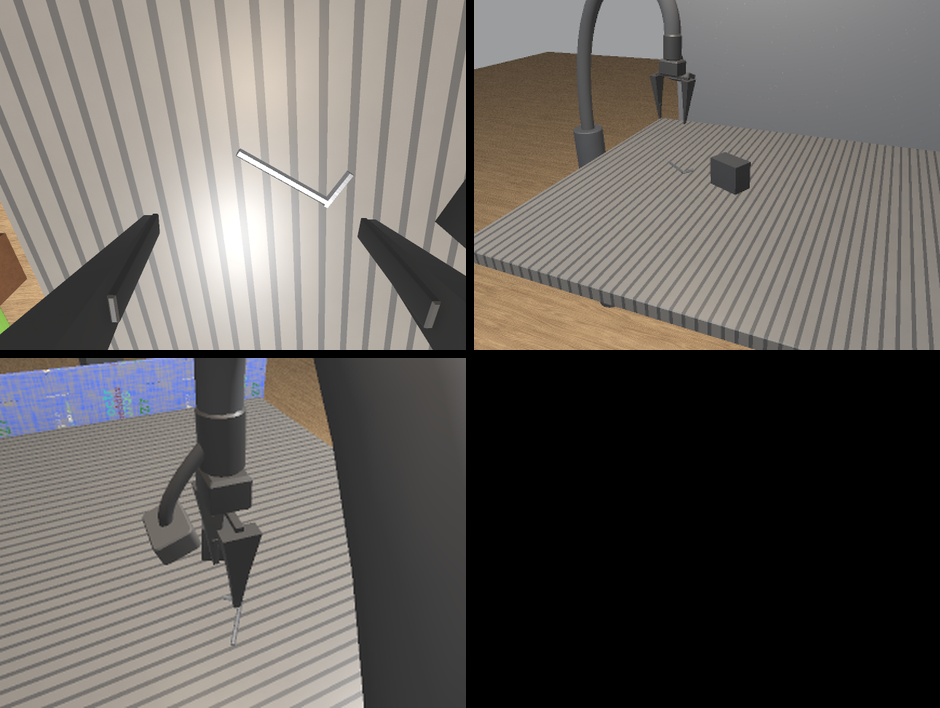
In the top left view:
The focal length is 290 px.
Input: How far laterally do the gripper fingers have to travel to be aligned with the hex key (cm)? Just the number. Positive means right.
Output: 3.7
Input: I need the approach-axis distance from the fingertips to the hex key. (Unit: cm) Just the number.
Output: 11.0
